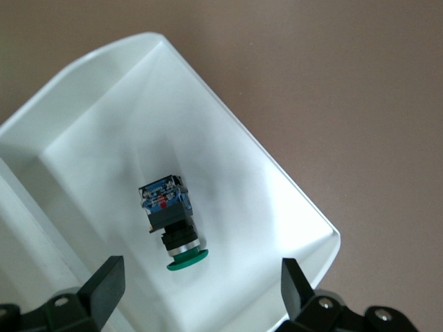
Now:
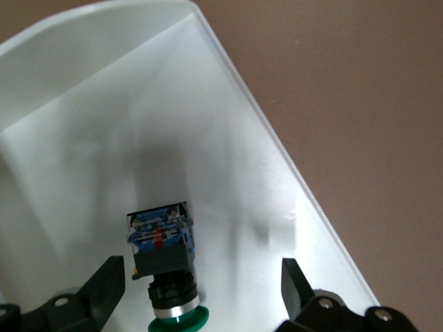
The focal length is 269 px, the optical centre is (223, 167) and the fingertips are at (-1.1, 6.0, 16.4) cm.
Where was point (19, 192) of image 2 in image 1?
[62, 190]
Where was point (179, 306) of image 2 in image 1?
[185, 244]
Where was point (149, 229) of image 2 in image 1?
[155, 196]
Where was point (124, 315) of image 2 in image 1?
[148, 261]
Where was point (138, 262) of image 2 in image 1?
[151, 220]
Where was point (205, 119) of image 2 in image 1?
[183, 114]
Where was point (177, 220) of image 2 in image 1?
[173, 186]
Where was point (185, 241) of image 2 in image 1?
[181, 200]
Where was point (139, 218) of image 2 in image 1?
[147, 189]
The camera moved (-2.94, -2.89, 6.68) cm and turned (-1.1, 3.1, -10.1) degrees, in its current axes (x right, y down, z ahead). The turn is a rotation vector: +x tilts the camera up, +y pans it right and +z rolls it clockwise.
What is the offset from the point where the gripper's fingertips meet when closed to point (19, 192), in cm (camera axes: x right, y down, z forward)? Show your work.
Match in image 1: (62, 190)
Lens distortion: small
Corrected for the turn = (62, 190) rotated by (1.1, -3.1, 10.1) degrees = (41, 155)
Parallax in y = 155 - 192 = -37 px
Pixels from centre = 155 - 167 = -12 px
Depth = (focal length * move down - pixels from centre * move ahead) / parallax = (269 * (-2.89) - (-12) * 6.68) / (-37) = (-777.41 - (-80.16)) / (-37) = -697.25 / (-37) = 18.8 cm
Right of the camera: about -14.5 cm
Down from the camera: about 1.8 cm
From the fingertips = (right, down, depth) - fingertips = (-14.5, 1.8, 18.8) - (-1.1, 6.0, 16.4) = (-13.4, -4.2, 2.4) cm
Would the fingertips close on that exact spot? no
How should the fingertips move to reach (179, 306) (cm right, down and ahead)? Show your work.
Match in image 1: (185, 244)
Lens distortion: small
Corrected for the turn = (185, 244) rotated by (1.1, -3.1, 10.1) degrees = (158, 230)
Parallax in y = 230 - 306 = -76 px
Pixels from centre = 230 - 167 = 63 px
Depth = (focal length * move down - pixels from centre * move ahead) / parallax = (269 * (-2.89) - 63 * 6.68) / (-76) = (-777.41 - 420.84) / (-76) = -1198.25 / (-76) = 15.8 cm
Right of the camera = (x - centre x) * depth / focal length = (179 - 223) * 15.8 / 269 = -2.6 cm
Down from the camera = (y - centre y) * depth / focal length = (306 - 167) * 15.8 / 269 = 8.2 cm
From the fingertips = (right, down, depth) - fingertips = (-2.6, 8.2, 15.8) - (-1.1, 6.0, 16.4) = (-1.5, 2.2, -0.6) cm
Would the fingertips close on that exact spot? no
